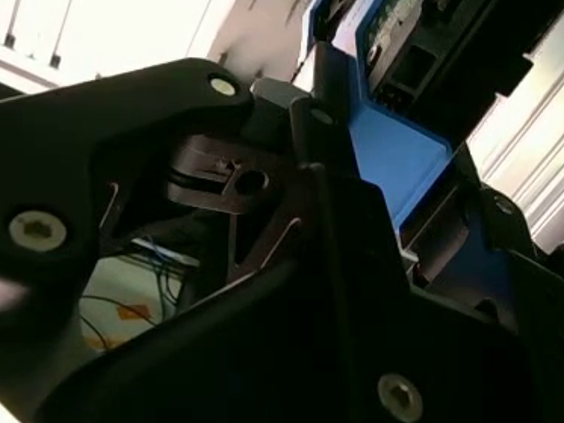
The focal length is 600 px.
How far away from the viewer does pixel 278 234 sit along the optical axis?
10.1cm

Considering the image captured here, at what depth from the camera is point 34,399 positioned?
69 millimetres

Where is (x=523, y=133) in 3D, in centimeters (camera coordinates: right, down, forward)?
(22.1, -7.1, 52.4)

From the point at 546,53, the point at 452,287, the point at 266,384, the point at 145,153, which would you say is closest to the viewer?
the point at 266,384

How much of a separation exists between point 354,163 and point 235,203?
0.023m

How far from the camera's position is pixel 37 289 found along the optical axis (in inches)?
2.70

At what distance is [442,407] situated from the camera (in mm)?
72

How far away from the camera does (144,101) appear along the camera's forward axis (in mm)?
96

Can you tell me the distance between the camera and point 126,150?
0.298 feet

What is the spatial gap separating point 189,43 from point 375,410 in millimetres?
478

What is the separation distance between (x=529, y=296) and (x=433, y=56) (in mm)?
56

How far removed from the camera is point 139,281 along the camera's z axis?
159.7 cm

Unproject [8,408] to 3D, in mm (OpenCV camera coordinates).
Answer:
(-28, 20, 67)

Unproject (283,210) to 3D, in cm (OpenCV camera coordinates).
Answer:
(0.0, 0.0, 10.2)

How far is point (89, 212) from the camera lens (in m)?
0.076

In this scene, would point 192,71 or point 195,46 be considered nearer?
point 192,71

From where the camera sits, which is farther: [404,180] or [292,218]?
[404,180]

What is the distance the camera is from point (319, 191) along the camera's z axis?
9.2 centimetres

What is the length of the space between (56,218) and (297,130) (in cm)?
4.7

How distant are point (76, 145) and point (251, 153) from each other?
32 mm

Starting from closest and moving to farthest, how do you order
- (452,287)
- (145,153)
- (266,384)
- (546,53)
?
(266,384)
(145,153)
(452,287)
(546,53)

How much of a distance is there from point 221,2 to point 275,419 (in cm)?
46.0
